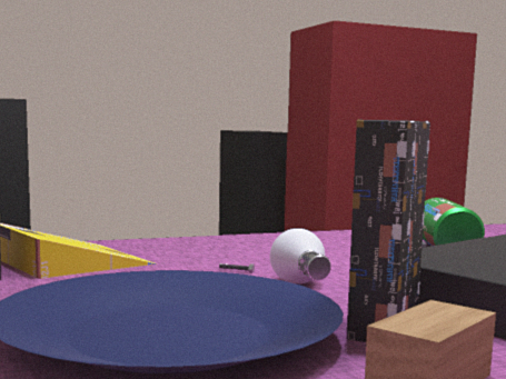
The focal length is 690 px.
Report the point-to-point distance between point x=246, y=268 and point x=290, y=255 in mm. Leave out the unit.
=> 94
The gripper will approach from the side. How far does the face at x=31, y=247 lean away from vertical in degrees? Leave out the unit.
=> 0
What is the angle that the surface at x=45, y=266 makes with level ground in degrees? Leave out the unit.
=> 90
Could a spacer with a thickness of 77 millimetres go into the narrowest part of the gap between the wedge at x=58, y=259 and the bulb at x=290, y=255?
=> yes
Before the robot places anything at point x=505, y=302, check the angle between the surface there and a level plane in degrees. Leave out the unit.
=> 90
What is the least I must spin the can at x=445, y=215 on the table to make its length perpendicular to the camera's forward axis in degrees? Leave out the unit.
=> 90
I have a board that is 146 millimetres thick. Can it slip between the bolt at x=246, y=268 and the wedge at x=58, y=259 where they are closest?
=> no
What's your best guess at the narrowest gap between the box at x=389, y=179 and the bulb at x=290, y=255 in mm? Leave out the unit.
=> 66
